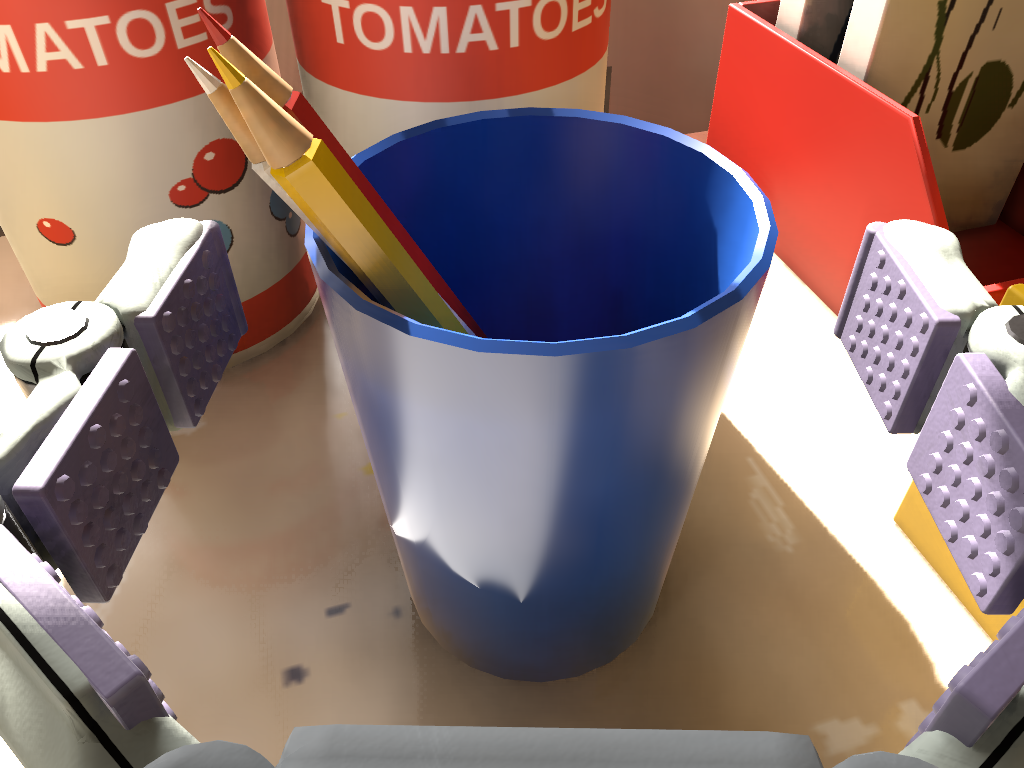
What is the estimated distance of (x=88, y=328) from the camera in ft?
0.354

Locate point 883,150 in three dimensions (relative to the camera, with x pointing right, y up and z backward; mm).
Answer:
(114, 72, -244)

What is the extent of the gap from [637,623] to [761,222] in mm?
97

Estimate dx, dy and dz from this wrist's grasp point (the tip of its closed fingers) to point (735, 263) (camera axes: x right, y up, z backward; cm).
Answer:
(3.6, 0.3, -0.6)

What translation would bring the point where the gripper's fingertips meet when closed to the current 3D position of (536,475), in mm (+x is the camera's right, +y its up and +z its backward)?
(-1, -34, 12)

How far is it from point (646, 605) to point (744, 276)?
0.292 feet

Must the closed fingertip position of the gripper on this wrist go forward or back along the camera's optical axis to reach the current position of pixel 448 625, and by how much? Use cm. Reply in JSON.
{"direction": "forward", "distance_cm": 3.9}

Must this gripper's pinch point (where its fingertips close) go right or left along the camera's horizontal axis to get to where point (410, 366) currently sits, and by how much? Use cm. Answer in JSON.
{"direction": "left", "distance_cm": 2.0}

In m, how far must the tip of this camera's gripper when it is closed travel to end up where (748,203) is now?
0.039

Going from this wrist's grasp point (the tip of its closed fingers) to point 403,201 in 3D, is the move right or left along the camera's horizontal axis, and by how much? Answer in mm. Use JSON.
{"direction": "left", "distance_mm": 27}

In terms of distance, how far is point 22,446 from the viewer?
0.308ft

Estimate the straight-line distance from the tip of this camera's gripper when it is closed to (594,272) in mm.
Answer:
48

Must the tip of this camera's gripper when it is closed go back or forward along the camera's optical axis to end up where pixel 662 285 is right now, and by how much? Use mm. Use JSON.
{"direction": "forward", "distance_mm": 35}

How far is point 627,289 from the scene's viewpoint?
18.1 centimetres

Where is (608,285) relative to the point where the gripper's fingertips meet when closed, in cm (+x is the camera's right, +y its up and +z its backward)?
(1.8, 0.4, -4.6)

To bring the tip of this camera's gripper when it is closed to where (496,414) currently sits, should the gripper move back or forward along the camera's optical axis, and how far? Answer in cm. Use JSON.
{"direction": "back", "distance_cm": 2.1}

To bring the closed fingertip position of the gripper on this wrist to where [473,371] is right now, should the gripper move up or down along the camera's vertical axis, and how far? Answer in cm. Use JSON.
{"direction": "down", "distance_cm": 1.7}

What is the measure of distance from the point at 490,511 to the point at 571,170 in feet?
0.256

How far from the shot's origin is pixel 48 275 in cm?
23.9

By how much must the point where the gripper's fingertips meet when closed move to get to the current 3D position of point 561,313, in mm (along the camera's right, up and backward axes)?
(7, -2, -55)
